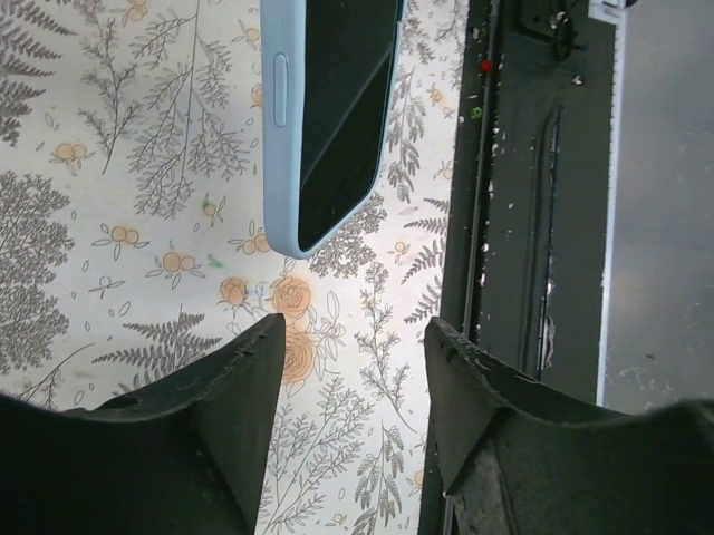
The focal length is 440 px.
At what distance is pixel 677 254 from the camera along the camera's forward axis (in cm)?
40.5

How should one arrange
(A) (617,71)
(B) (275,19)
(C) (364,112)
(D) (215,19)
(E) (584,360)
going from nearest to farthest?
1. (B) (275,19)
2. (C) (364,112)
3. (D) (215,19)
4. (E) (584,360)
5. (A) (617,71)

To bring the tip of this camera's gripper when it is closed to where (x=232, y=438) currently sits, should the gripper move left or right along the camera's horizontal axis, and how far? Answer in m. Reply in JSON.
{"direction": "left", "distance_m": 0.024}

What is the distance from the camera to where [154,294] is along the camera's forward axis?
28.2 centimetres

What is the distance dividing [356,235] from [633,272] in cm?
26.0

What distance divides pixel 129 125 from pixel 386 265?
0.656 feet

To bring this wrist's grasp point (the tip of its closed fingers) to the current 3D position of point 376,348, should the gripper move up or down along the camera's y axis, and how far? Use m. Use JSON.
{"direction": "down", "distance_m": 0.037}

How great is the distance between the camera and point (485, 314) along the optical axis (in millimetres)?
347

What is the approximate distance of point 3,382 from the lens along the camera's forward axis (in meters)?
0.256

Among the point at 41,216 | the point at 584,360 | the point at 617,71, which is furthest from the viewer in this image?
the point at 617,71

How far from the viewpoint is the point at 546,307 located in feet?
1.178

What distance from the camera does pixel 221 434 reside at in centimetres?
8.1

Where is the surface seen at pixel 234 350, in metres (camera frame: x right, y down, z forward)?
(-0.031, 0.020, 0.108)

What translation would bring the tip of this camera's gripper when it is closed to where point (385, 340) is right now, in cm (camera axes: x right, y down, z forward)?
(2.2, 3.2, 17.4)

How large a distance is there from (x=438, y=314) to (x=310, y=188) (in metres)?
0.227

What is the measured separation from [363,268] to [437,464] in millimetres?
160

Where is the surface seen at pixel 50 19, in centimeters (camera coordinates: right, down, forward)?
(-19.7, -16.1, 27.6)

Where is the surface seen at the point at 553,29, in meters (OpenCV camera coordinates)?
(0.171, -0.212, 0.376)

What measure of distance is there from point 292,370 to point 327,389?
28mm

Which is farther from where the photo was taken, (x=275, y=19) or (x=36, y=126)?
(x=36, y=126)

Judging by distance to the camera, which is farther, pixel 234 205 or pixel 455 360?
pixel 234 205

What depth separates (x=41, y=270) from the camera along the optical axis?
26.5cm

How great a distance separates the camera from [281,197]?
0.412 feet

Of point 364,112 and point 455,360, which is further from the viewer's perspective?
point 364,112

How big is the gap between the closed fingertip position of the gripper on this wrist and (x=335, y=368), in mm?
170

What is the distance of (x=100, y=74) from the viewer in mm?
282

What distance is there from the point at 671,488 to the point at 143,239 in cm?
29.9
